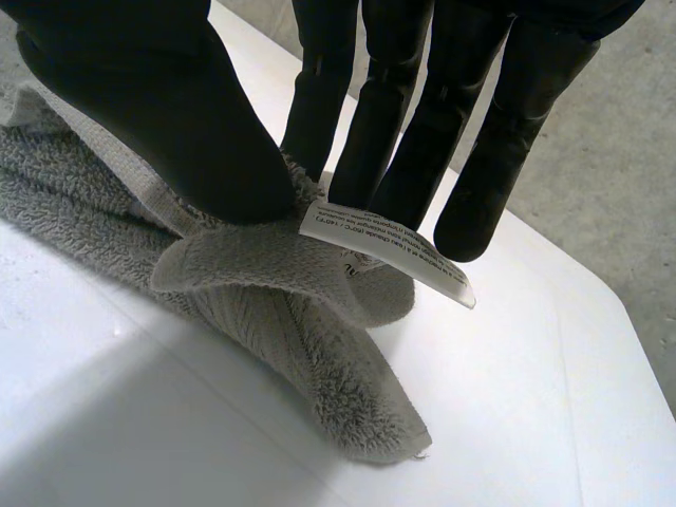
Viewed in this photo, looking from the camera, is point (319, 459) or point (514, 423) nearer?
point (319, 459)

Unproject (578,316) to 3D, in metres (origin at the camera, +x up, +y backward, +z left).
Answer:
(-0.067, -0.417, -0.246)

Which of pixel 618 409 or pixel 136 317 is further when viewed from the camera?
pixel 618 409

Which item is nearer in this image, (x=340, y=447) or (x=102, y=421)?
(x=102, y=421)

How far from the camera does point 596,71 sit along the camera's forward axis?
516 mm

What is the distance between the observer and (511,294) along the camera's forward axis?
36.0cm

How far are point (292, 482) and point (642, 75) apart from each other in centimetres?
60.5

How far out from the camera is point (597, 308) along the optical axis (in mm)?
476

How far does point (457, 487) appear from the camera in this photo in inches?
6.86

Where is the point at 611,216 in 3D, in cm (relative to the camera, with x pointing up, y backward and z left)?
(4.7, -56.8, -38.1)

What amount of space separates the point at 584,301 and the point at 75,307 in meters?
0.497

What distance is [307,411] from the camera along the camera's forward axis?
0.156 metres

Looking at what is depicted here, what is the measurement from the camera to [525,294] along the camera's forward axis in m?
0.378

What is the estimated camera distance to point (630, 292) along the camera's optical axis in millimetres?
593

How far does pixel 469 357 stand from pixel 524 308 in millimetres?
130

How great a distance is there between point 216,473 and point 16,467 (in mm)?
50

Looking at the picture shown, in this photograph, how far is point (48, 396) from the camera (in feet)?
0.380

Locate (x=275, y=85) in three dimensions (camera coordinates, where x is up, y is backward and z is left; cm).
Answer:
(19.9, -50.0, 7.1)

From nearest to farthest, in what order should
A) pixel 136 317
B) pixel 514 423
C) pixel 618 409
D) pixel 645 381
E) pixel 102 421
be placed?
pixel 102 421
pixel 136 317
pixel 514 423
pixel 618 409
pixel 645 381

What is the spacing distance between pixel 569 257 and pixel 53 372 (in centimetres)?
63.7

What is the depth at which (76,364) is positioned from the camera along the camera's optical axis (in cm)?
12.5

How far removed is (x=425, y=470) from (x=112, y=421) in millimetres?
121

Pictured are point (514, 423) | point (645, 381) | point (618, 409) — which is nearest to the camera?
point (514, 423)
